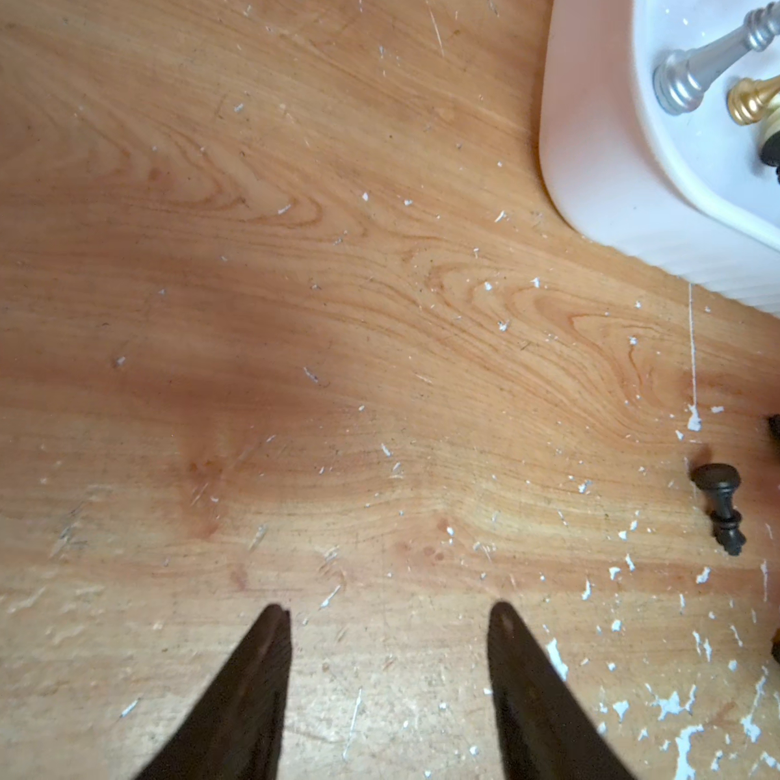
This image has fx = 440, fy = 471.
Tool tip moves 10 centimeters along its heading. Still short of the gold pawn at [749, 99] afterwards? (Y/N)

Y

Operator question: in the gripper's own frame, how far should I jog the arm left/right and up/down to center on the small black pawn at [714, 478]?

It's 16.7 centimeters to the right and 5.5 centimeters down in the gripper's frame.

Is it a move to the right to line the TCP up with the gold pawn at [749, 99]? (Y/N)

Y

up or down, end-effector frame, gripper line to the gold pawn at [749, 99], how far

Target offset 10.8 centimeters up.

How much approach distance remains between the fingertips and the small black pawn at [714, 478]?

Around 11.4 centimeters forward.

